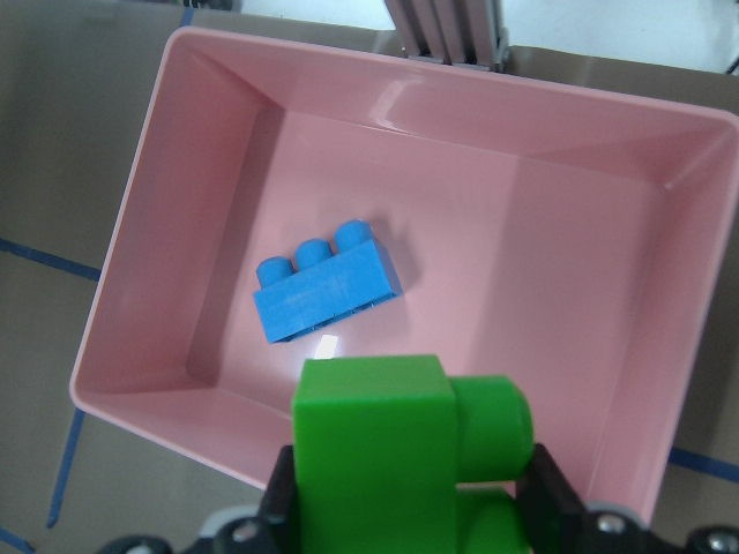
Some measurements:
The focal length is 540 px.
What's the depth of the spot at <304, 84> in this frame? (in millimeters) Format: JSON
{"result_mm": 342}
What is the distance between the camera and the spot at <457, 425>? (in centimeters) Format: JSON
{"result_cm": 13.3}
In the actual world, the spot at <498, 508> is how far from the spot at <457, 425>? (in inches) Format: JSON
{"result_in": 1.1}
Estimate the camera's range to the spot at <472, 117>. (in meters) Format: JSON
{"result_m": 0.313}
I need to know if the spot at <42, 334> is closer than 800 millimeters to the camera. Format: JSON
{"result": true}
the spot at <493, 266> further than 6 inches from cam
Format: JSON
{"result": true}
